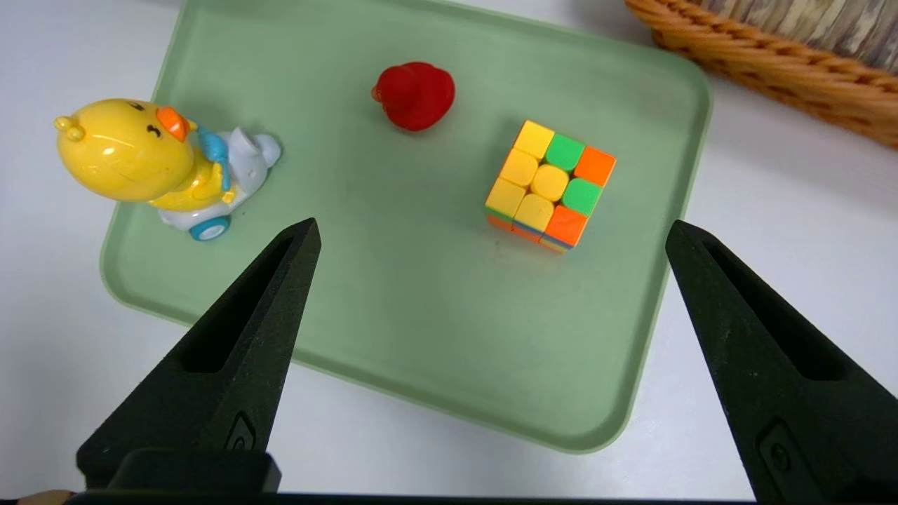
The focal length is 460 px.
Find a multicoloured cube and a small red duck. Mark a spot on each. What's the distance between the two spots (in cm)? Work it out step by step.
Multicoloured cube: at (556, 170), depth ~ 25.1 cm
Small red duck: at (412, 92), depth ~ 28.7 cm
Offset in the image plane ~ 10.0 cm
Depth offset = 28.7 - 25.1 = 3.6 cm
Distance = sqrt(offset in the image plane**2 + depth offset**2) = sqrt(10.0**2 + 3.6**2) = 10.6 cm
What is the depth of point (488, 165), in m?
0.312
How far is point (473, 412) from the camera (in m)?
0.300
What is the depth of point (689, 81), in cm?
29.7
